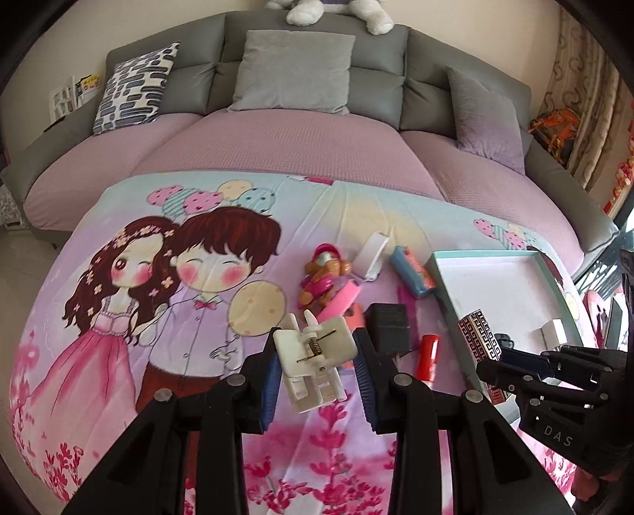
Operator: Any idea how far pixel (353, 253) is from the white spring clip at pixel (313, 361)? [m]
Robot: 0.217
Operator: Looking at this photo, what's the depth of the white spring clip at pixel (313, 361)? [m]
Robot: 0.103
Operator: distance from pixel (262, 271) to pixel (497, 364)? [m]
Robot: 0.247
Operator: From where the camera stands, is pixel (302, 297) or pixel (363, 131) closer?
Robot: pixel (302, 297)
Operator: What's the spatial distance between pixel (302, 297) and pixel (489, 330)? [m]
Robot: 0.172
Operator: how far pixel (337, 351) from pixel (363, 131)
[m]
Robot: 0.695
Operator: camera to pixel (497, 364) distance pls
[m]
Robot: 0.129
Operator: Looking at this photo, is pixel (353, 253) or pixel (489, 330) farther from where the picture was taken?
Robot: pixel (353, 253)
